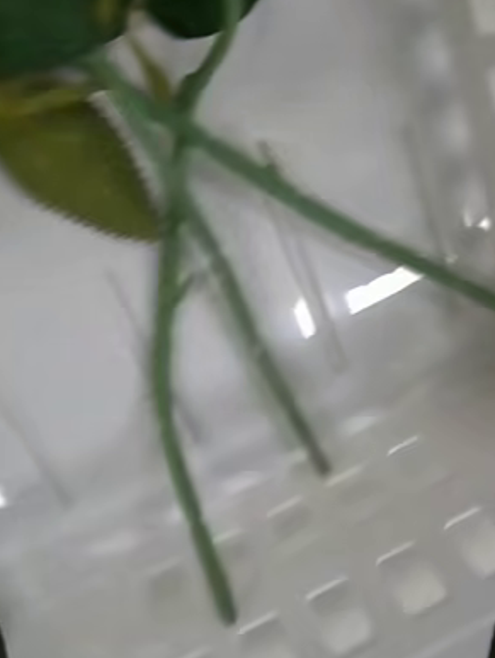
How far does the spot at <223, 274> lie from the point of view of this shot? 8 in
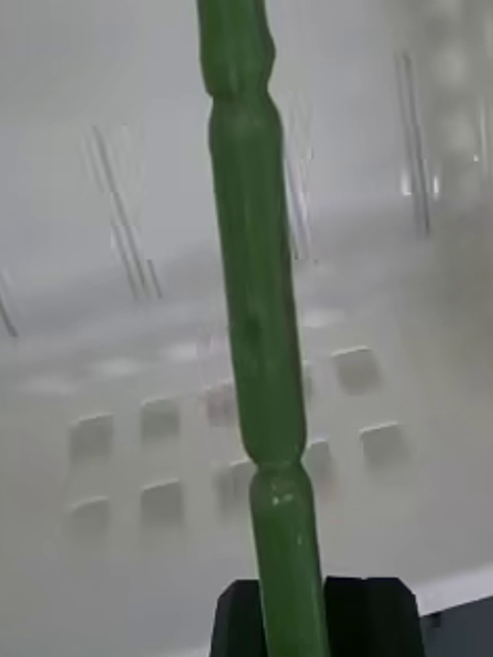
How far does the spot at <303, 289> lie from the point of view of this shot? 12 in
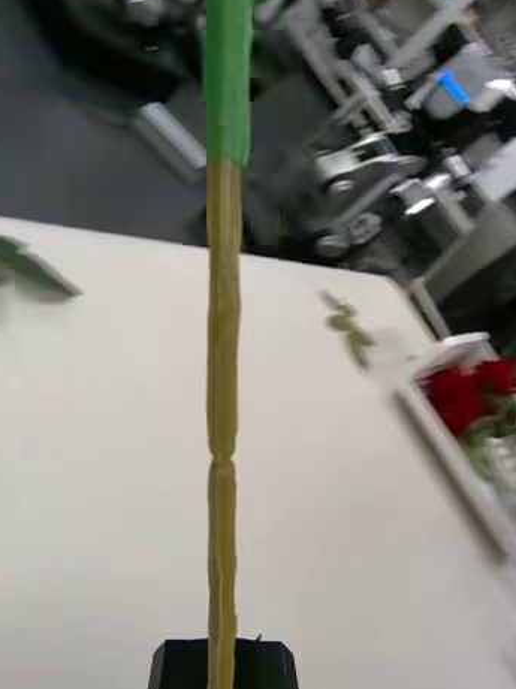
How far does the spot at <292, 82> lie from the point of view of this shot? 208 in
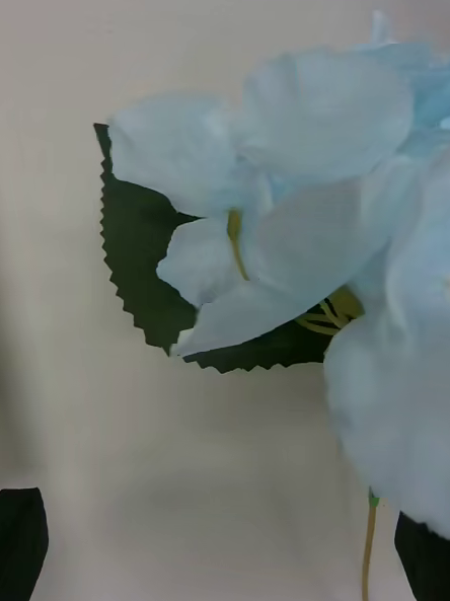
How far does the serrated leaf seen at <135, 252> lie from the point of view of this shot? 6 in
